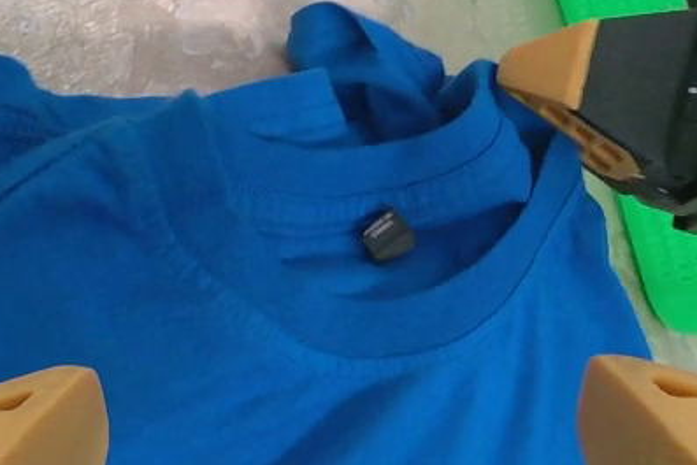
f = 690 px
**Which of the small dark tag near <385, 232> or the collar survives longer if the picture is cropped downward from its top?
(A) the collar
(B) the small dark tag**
(A) the collar

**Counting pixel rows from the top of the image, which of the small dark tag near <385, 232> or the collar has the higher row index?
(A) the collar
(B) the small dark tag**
(A) the collar

